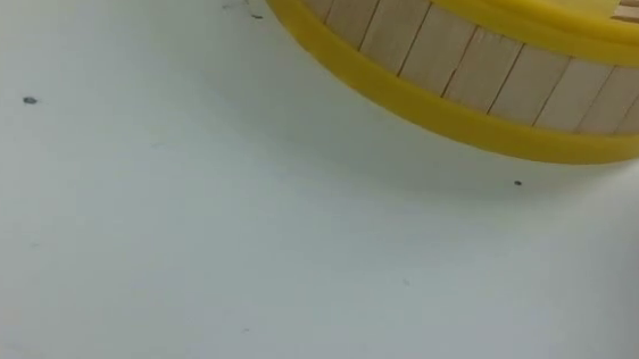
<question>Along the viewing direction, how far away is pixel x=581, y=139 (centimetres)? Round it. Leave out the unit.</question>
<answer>39</answer>
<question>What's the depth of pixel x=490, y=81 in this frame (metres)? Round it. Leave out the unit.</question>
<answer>0.37</answer>
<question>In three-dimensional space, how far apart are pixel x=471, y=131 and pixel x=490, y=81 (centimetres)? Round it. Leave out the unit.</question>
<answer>2</answer>
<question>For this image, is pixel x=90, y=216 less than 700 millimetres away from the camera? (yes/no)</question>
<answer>yes</answer>
